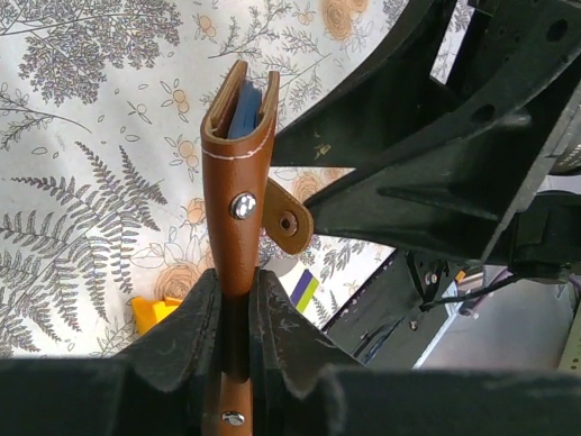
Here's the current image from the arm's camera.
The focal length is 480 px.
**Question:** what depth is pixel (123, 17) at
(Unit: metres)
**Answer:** I'd say 0.301 m.

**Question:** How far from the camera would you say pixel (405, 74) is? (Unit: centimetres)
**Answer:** Close to 23.8 cm.

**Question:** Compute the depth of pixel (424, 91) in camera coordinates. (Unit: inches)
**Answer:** Looks like 9.7 in.

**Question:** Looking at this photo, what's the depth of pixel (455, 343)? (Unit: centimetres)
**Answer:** About 59.6 cm from the camera.

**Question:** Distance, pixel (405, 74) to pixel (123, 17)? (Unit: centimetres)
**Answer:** ~18.4 cm

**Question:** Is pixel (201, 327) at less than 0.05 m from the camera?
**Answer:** No.

